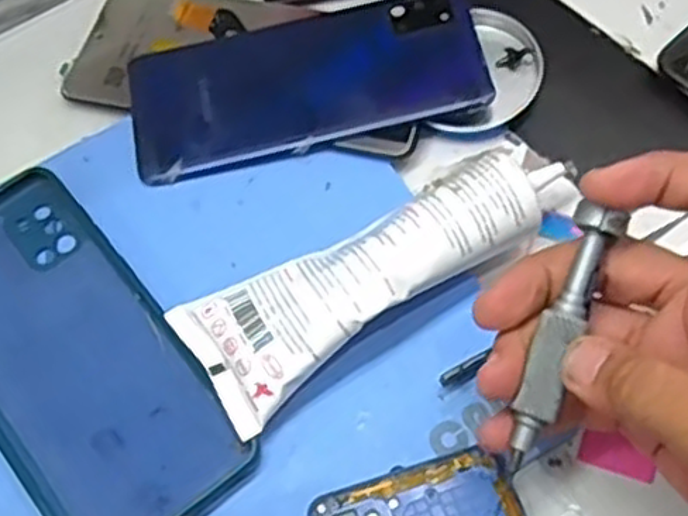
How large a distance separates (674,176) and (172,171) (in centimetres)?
20.7

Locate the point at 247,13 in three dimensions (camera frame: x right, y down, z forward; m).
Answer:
(-0.045, -0.114, 0.420)

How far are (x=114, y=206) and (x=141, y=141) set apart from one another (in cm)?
3.3

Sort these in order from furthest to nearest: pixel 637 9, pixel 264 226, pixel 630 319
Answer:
pixel 637 9 → pixel 264 226 → pixel 630 319

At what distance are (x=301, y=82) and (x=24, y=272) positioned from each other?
0.468ft

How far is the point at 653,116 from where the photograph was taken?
1.260ft

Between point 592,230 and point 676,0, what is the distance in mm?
183

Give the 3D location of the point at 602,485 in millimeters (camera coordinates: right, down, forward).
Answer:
(94, 83, 312)

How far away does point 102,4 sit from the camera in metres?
0.435

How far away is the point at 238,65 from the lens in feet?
1.317

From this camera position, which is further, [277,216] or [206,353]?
[277,216]

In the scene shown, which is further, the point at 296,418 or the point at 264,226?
the point at 264,226

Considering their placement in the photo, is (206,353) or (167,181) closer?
(206,353)

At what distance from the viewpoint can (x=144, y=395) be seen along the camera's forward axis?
33.4cm

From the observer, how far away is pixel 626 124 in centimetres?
38.1

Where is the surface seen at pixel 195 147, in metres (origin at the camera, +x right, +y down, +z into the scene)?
(-0.064, -0.047, 0.384)

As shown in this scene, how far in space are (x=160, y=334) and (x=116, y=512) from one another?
69mm

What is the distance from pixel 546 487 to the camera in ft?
1.030

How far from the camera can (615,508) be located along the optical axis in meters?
0.309

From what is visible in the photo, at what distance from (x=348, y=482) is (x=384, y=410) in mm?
30

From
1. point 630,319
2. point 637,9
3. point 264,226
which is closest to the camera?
point 630,319

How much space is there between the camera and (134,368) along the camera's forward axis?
0.340 m

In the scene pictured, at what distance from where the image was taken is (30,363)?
1.132 feet
